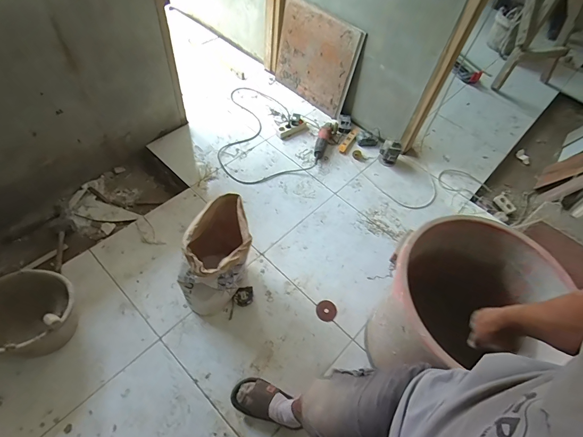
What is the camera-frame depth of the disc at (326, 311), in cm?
131.1
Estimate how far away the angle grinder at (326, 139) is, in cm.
181.4
